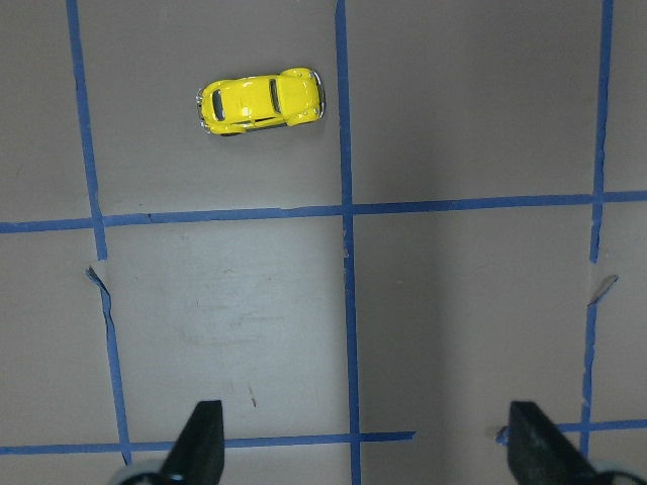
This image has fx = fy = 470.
the depth at the yellow beetle car at [235, 106] in inches? Round it. 16 inches
How long is it, the yellow beetle car at [235, 106] in inches? Round it. 5 inches
